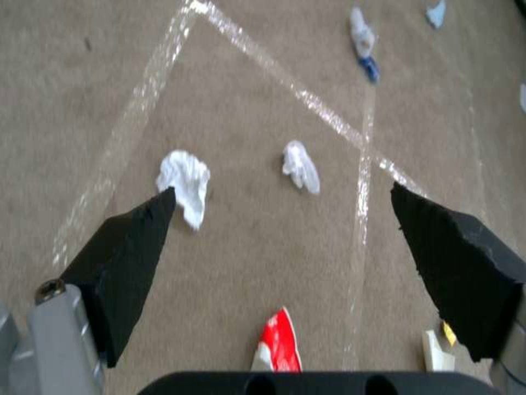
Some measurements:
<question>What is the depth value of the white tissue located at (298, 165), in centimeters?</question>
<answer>58.7 cm</answer>
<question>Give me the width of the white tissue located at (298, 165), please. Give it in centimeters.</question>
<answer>6.1 cm</answer>
